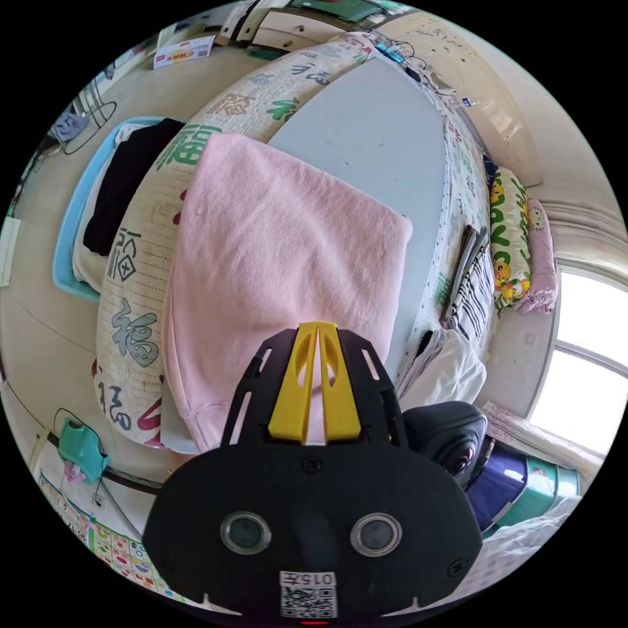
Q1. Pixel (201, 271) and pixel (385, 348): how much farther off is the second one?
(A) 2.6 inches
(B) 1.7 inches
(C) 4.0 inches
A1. C

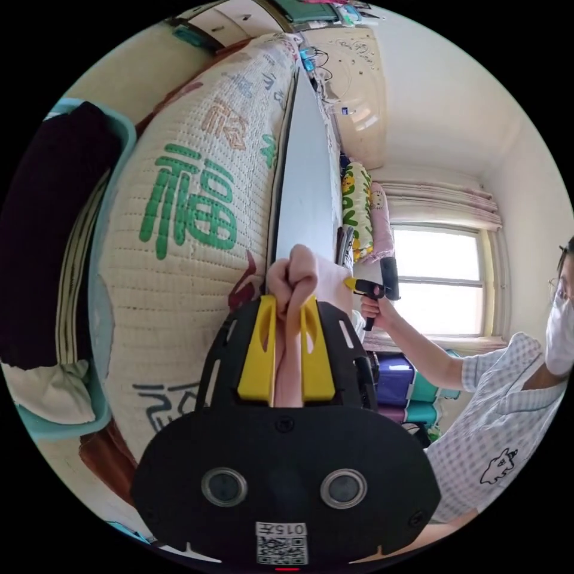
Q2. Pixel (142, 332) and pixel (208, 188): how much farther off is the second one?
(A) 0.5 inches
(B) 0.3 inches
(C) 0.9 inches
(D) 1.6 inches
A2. D

